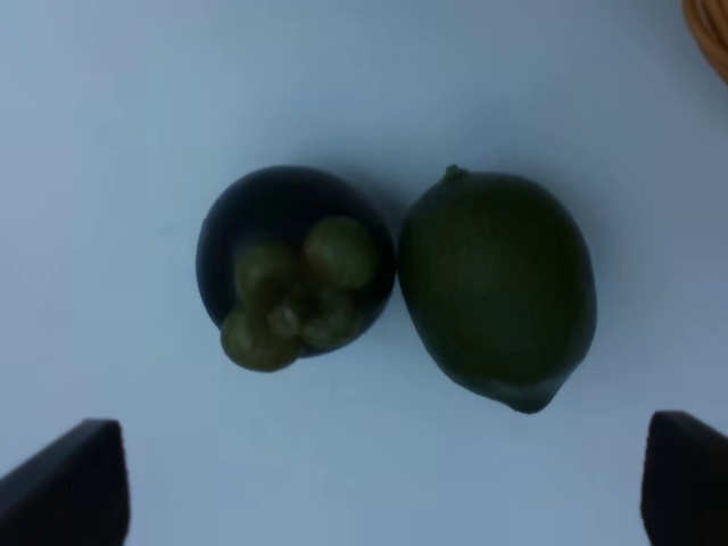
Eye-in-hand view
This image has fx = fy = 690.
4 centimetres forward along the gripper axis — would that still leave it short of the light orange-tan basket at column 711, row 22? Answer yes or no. Yes
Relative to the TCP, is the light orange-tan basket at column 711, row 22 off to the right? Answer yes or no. Yes
